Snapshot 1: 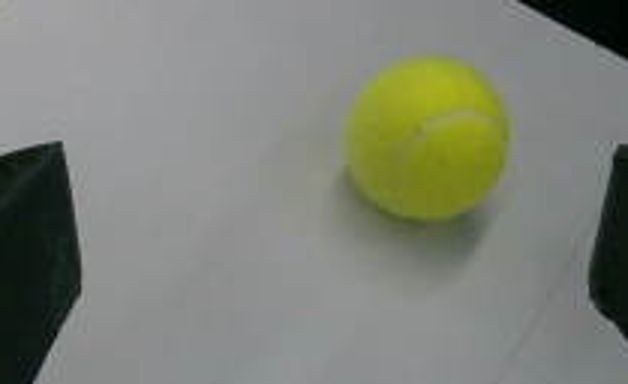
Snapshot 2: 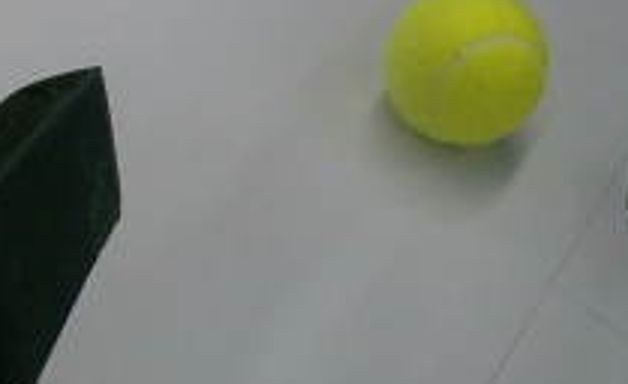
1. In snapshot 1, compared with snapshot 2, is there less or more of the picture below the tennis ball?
less
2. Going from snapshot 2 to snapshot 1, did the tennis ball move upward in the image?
no
